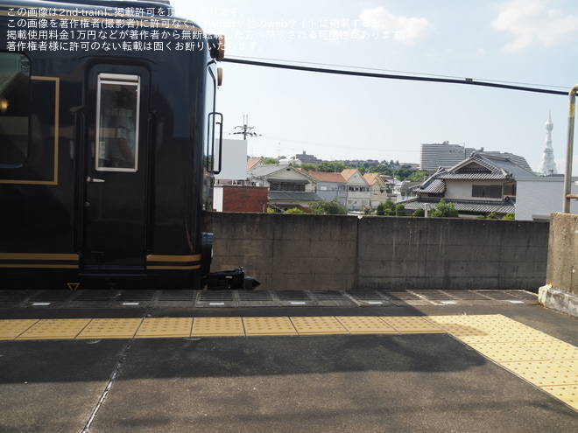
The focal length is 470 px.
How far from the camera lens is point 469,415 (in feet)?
9.39

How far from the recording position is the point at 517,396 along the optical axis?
312cm

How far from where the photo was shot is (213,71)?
5609mm

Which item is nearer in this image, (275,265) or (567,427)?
(567,427)

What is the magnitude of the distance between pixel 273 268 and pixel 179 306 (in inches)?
150

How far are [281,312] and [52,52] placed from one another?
3523 millimetres

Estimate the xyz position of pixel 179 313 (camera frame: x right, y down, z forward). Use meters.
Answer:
(-1.07, 0.95, 4.64)

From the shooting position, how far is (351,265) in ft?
27.8

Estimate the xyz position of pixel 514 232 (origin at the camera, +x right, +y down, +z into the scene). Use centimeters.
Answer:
(422, 30, 886)

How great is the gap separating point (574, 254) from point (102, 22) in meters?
5.56

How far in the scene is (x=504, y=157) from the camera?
4178cm

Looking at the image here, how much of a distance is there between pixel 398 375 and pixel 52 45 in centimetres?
451

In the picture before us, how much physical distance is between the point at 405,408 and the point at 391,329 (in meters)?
1.55

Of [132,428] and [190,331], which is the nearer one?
[132,428]

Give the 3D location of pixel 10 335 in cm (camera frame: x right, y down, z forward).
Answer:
(-225, 96, 382)

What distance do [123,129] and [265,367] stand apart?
2942 millimetres

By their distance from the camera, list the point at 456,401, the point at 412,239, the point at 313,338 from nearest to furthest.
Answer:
the point at 456,401, the point at 313,338, the point at 412,239

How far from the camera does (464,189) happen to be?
4147 cm

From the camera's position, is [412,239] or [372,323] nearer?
[372,323]

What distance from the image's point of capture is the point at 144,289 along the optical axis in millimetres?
5164

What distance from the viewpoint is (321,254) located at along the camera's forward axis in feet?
27.9

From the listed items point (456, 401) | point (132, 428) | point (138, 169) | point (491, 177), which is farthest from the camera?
point (491, 177)

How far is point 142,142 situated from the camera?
491 cm
